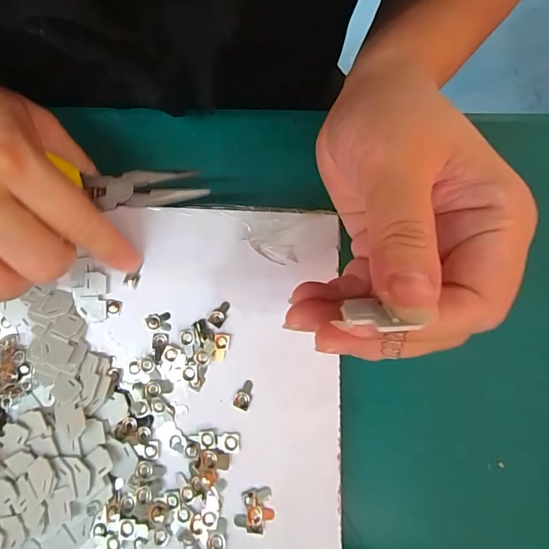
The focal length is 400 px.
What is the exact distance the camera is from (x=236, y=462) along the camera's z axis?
0.680 ft

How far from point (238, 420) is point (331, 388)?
0.159 ft

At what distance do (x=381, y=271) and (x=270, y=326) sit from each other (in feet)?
0.301

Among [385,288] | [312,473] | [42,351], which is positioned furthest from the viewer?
[312,473]

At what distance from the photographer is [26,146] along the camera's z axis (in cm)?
14.0

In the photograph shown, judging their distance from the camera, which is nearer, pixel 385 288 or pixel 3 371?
pixel 385 288

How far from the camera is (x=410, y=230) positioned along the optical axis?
13.3 centimetres

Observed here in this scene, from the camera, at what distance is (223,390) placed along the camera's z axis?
0.688ft

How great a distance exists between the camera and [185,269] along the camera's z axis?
21.3 centimetres

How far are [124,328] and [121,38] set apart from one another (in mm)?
142

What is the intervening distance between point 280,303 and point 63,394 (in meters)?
0.119

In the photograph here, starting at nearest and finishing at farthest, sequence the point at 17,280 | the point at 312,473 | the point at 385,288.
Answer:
the point at 385,288, the point at 17,280, the point at 312,473

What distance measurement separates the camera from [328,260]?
0.723ft

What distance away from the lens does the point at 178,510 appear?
0.201 meters

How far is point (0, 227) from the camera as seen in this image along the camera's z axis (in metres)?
0.140

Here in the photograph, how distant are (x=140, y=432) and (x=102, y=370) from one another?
0.114ft

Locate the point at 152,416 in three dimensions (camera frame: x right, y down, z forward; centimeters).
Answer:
(-6.2, 6.9, 20.4)

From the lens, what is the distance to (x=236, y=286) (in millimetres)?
214

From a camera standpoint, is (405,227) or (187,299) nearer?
(405,227)

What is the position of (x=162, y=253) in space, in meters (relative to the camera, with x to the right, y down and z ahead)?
(-0.062, -0.012, 0.212)

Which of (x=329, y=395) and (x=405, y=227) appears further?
(x=329, y=395)

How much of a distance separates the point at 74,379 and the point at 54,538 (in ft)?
0.232

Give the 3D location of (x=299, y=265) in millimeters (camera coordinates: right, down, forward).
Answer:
(12, -7, 218)
